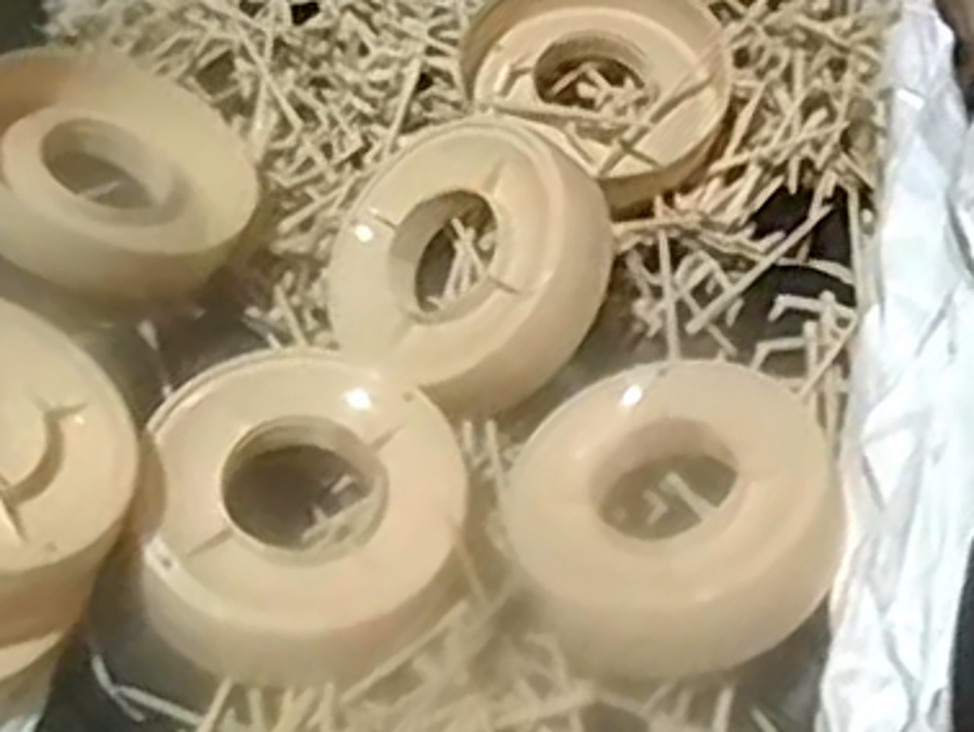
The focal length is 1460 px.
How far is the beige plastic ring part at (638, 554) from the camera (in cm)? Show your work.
Endpoints: (501, 517), (844, 517)
Physical size ≈ 15.9 cm
Size in pixels = 844 − 501 = 343 px
Depth = focal length × physical size ÷ size in pixels = 1460 × 15.9 ÷ 343 = 67.7 cm
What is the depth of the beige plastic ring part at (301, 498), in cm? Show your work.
Endpoints: (135, 516), (469, 516)
Physical size ≈ 15.6 cm
Size in pixels = 469 − 135 = 334 px
Depth = focal length × physical size ÷ size in pixels = 1460 × 15.6 ÷ 334 = 68.2 cm
